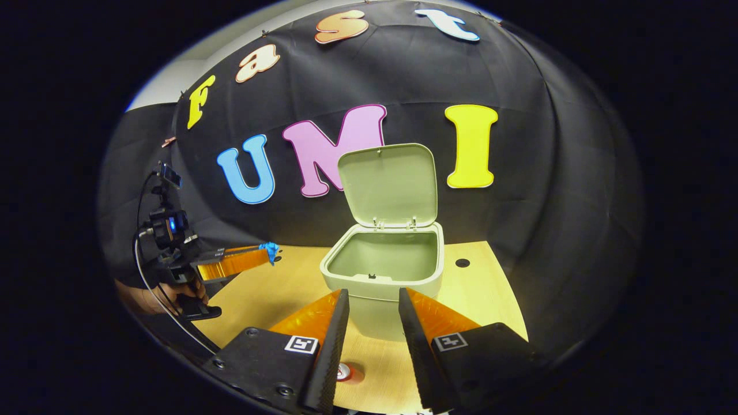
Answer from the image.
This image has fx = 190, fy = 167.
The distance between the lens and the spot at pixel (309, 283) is 24 inches.
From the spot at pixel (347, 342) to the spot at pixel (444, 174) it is 23 inches.
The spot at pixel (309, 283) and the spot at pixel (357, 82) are 30 inches apart.
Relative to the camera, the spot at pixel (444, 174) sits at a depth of 20 inches.
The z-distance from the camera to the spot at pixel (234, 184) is 26 inches.
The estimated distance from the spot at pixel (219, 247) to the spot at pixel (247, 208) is 16 inches.
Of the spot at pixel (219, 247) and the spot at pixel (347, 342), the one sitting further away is the spot at pixel (219, 247).
